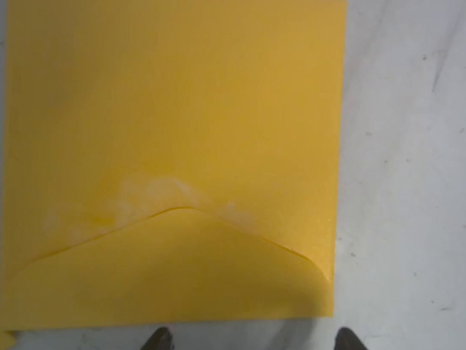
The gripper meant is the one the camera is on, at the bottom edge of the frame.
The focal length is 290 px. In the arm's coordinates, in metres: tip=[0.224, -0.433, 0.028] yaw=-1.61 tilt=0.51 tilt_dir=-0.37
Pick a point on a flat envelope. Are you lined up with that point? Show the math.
Flat envelope: pixel (173, 106)
Going straight down, the gripper lands at: (252, 328)
Offset right in the picture ~ -0.028 m
Offset up in the picture ~ 0.074 m
Picture right, in the arm's axes = (cos(yaw), sin(yaw)) = (cos(-1.61), sin(-1.61)) = (-0.039, -0.999)
Picture up, in the arm's axes = (-sin(yaw), cos(yaw)) = (0.999, -0.039)
Move = offset right * picture right + offset up * picture up = -0.028 * (-0.039, -0.999) + 0.074 * (0.999, -0.039) = (0.075, 0.025) m
Goal = tip + move = (0.224, -0.433) + (0.075, 0.025) = (0.299, -0.408) m
Length of the move = sqrt(0.075**2 + 0.025**2) = 0.079 m
Lined up (within 0.02 m)? 0.079 >= 0.02, so no
